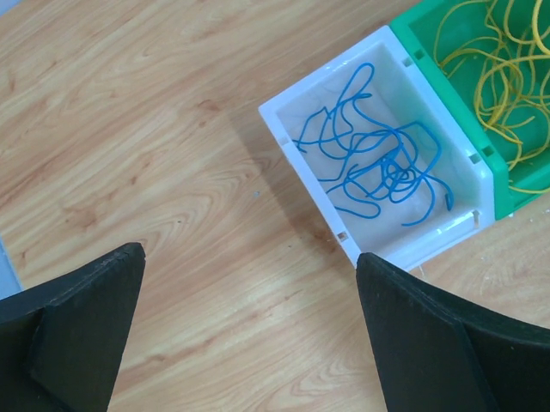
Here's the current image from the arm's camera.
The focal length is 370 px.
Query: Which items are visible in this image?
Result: Two bins, blue cord, yellow cord, wood-grain surface, gripper fingers
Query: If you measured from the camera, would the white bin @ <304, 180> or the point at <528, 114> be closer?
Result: white bin @ <304, 180>
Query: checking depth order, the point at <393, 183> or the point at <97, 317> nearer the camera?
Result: point at <97, 317>
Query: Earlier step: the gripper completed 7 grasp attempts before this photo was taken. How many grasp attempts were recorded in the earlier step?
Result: The earlier step recorded 7 grasp attempts.
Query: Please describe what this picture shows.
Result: The picture shows a wood-grain surface viewed from above, with a white bin holding blue cord next to a green bin holding yellow cord, and dark gripper fingers at the lower edge.
